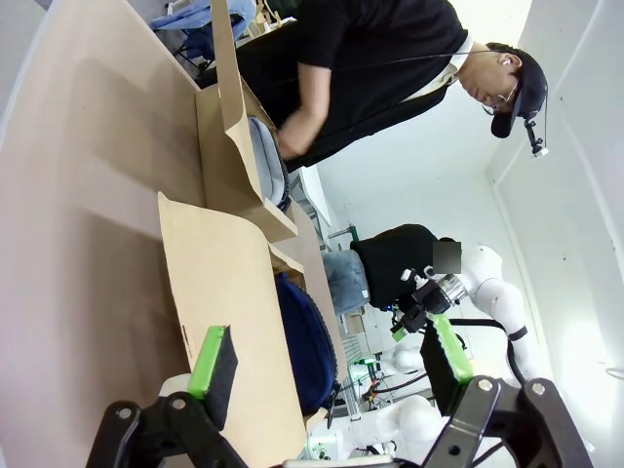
Operator: Is the surface at x=62, y=291 or is the surface at x=504, y=246 the farther one from the camera?
Robot: the surface at x=504, y=246
Operator: Work out how far the surface at x=200, y=205 is from the camera's viewpoint. Give it in centimetres. A rough figure will do.
Robot: approximately 47 cm
Operator: I want to know how far the surface at x=364, y=405 is from the camera. Give it in centimetres. A rough figure will do.
Robot: approximately 228 cm
Operator: What's the distance to the surface at x=612, y=226 from the camera position? Give it in centimetres. A rough figure will do.
Robot: approximately 217 cm
Operator: Estimate the distance that separates the surface at x=200, y=205 and the surface at x=364, y=405. Give it in centimetres. A rough figure will do.
Robot: approximately 223 cm
Operator: Depth of the surface at x=495, y=69 from the viewer? Give it in centimetres. A rough figure will do.
Robot: approximately 73 cm
